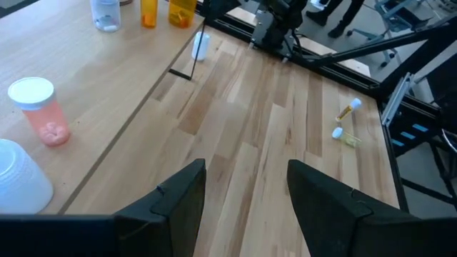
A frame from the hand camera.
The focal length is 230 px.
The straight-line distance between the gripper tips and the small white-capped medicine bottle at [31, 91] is 17 centimetres.
